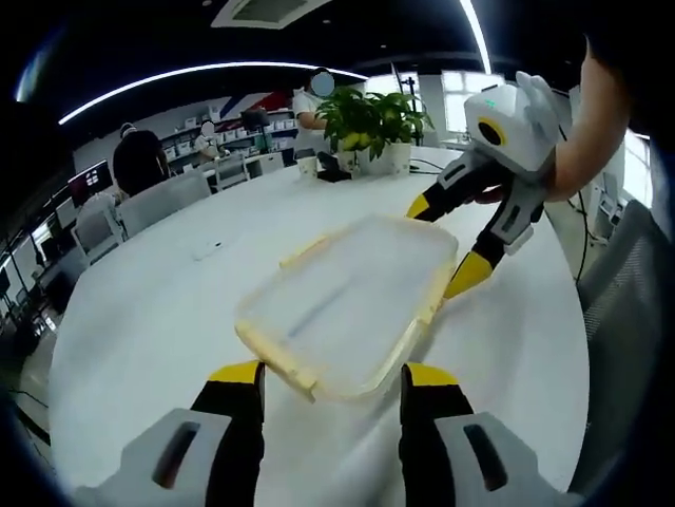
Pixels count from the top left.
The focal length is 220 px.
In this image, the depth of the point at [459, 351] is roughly 0.160 meters.
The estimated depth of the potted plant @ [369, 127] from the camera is 0.588 meters.
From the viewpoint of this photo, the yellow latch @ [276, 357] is 0.102 meters away.
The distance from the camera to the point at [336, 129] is 0.631 meters.
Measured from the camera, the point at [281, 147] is 4.727 meters away.
